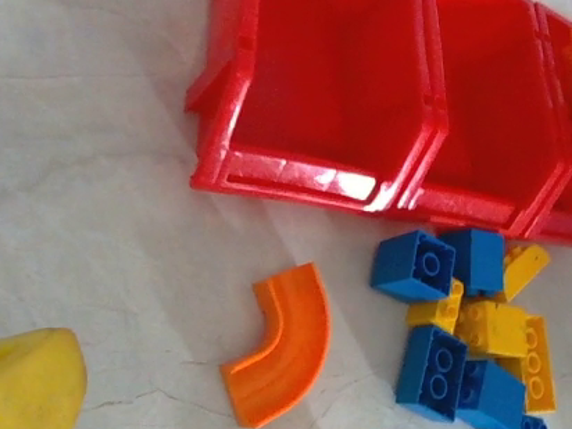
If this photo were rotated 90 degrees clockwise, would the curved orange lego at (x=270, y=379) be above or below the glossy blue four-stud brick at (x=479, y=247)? above
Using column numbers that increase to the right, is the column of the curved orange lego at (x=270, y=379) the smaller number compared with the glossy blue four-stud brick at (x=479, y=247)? yes
